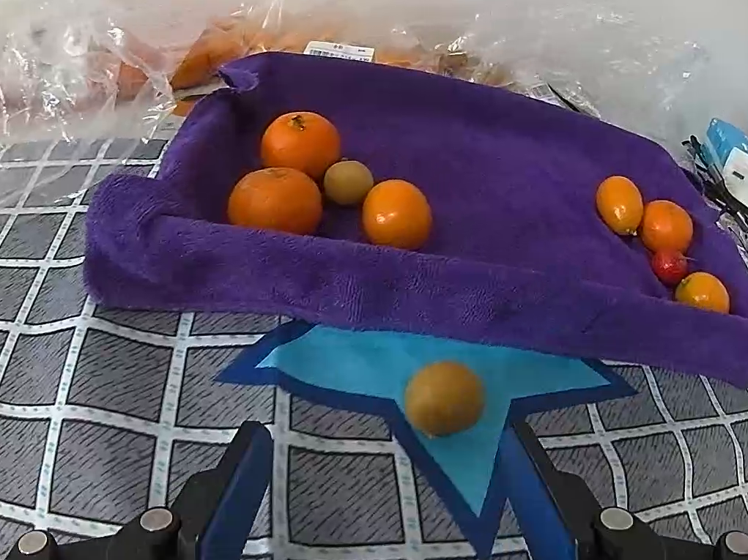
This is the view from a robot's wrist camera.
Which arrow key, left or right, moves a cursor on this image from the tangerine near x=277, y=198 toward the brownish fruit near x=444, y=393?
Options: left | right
right
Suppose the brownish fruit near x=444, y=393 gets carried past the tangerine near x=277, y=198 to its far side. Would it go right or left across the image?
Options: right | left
left
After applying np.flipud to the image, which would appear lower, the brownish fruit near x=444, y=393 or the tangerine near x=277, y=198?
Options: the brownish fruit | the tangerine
the tangerine
